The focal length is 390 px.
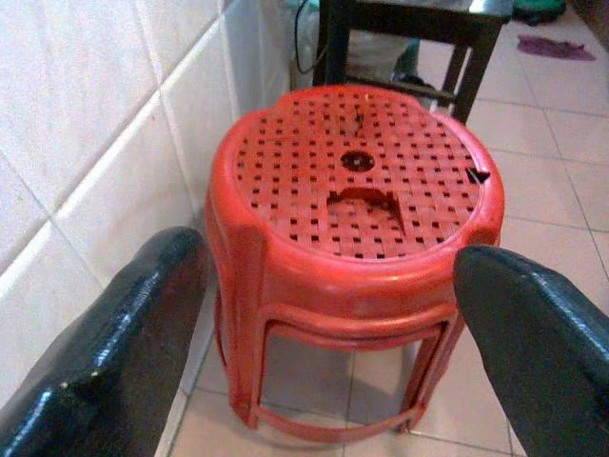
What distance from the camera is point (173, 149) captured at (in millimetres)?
455

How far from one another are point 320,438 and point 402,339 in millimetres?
289

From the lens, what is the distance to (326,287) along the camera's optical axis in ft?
1.023

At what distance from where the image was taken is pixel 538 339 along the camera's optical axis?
0.231 feet

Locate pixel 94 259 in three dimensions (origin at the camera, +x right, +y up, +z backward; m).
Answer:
(-0.191, -0.028, -0.349)

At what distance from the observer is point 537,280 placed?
0.073 metres

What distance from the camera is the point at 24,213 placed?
0.266m

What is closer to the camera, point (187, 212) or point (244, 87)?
point (187, 212)

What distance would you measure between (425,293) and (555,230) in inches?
31.02

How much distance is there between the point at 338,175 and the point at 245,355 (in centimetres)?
24.0

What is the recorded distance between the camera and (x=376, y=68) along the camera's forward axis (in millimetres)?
933

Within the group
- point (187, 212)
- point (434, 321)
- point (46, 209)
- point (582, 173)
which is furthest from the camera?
point (582, 173)

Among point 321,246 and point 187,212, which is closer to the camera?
point 321,246

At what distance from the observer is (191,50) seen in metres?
0.453

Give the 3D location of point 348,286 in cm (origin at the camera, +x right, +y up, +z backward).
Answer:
(3.4, -4.6, -30.9)

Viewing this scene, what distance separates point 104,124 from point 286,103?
19.6 cm

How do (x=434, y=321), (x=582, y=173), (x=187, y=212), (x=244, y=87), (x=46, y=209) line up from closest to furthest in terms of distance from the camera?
1. (x=46, y=209)
2. (x=434, y=321)
3. (x=187, y=212)
4. (x=244, y=87)
5. (x=582, y=173)

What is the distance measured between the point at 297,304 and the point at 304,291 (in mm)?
19

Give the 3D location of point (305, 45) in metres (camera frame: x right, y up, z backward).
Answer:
(-0.001, 0.436, -0.919)

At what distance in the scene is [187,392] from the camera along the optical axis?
0.665 m

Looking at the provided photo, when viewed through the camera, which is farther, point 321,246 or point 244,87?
point 244,87

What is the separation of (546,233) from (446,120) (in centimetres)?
65.3

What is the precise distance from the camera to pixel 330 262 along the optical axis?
315 millimetres
